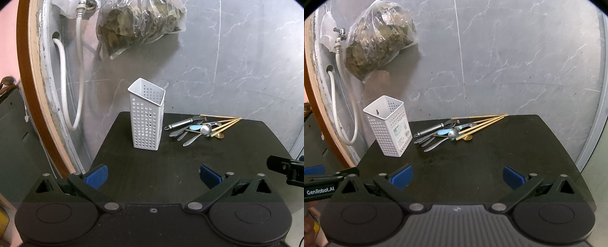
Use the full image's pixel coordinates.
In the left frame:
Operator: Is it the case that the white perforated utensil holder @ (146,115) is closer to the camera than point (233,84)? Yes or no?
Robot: Yes.
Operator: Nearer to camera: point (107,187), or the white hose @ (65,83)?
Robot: Point (107,187).
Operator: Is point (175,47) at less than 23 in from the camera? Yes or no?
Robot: Yes.
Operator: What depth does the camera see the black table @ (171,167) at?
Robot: Approximately 34.6 cm.
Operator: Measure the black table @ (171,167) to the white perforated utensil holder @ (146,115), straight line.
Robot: Approximately 14.1 cm.
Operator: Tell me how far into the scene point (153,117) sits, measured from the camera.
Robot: Approximately 33.4 cm.
